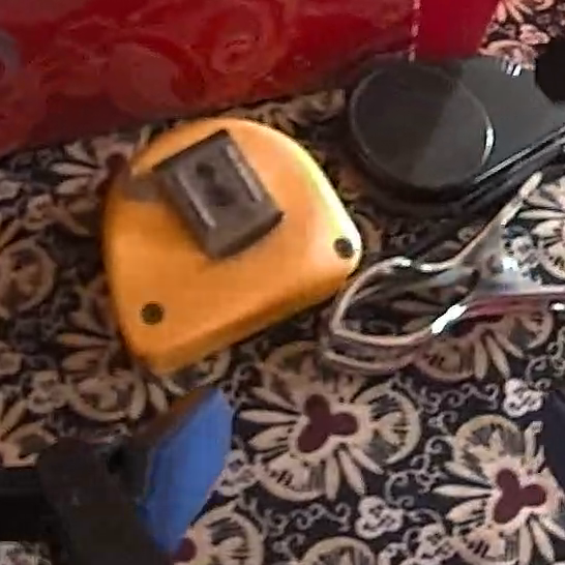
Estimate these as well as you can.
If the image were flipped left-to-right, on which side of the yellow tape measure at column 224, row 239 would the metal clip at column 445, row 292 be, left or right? left
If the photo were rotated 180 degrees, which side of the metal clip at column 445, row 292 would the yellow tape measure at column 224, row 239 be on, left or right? right
